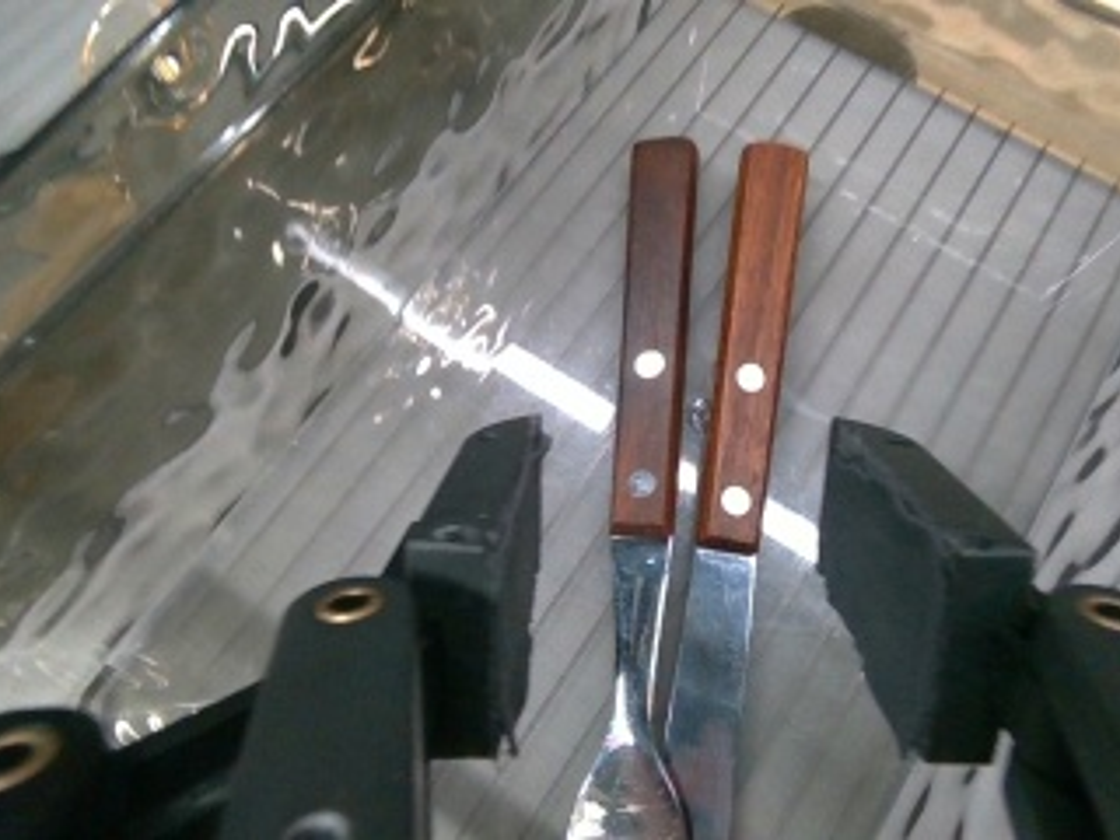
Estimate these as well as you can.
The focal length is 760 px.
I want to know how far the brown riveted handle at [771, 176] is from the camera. 18 cm
